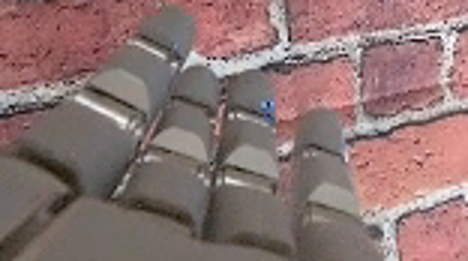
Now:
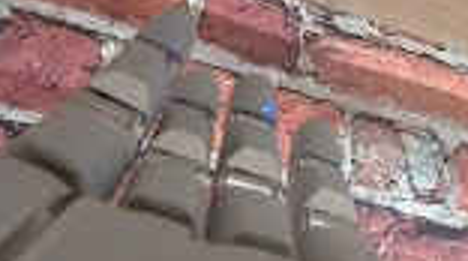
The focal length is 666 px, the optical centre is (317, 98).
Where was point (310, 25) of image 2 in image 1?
out of view
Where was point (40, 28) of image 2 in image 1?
out of view
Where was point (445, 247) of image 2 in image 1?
out of view
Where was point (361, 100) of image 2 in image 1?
out of view
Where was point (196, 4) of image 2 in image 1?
out of view
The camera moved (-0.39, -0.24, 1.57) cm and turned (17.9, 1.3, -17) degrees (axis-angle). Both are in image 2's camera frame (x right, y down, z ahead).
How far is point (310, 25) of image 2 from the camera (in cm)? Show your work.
Match in image 1: out of view, so can't triangulate
Depth by eye ≈ 55.0 cm
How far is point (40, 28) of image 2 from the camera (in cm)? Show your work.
Match in image 1: out of view, so can't triangulate
Depth by eye ≈ 45.0 cm
